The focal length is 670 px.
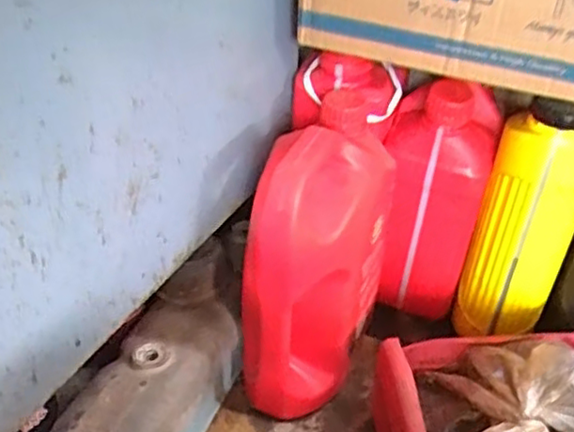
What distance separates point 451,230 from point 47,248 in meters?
0.440

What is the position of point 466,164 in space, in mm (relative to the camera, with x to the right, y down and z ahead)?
(178, -51, 666)

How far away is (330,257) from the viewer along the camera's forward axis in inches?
22.56

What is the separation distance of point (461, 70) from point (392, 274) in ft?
0.901

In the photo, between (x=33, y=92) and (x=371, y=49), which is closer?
(x=33, y=92)

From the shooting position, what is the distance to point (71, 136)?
0.420 metres

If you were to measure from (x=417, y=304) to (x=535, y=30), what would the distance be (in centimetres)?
35.9

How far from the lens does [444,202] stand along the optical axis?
2.277 feet

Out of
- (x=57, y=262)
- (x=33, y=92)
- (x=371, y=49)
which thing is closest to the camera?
(x=33, y=92)

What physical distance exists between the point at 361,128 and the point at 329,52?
78mm

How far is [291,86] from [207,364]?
0.299 meters

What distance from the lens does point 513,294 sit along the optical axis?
701mm

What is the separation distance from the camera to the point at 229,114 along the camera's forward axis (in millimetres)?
610

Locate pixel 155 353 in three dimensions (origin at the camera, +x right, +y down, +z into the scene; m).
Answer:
(-0.125, 0.130, 0.626)

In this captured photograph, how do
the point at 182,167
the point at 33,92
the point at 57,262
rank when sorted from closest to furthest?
the point at 33,92, the point at 57,262, the point at 182,167

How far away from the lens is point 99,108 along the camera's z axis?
0.438 meters

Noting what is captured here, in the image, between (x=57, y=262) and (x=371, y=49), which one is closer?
(x=57, y=262)

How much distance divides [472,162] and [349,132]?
5.18 inches

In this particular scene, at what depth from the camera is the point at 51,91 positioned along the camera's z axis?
1.284ft

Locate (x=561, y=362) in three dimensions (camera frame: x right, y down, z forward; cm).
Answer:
(23.9, 12.8, 58.4)

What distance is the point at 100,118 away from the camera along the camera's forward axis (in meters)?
0.440

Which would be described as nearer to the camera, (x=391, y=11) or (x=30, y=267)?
(x=30, y=267)

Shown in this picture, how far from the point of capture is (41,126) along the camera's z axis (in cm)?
39.6
